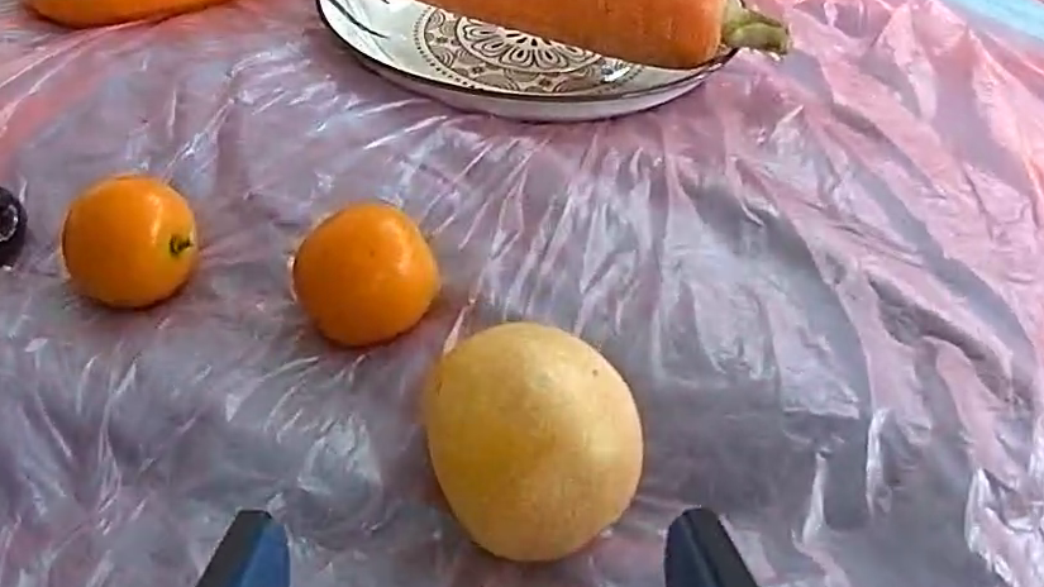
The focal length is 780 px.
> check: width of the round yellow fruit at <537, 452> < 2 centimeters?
no
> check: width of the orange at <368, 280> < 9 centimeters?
yes
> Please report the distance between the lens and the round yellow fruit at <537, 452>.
15.1 centimeters
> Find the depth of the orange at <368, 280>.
19.7 centimeters
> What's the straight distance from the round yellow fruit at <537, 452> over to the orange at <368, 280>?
7.0 centimeters
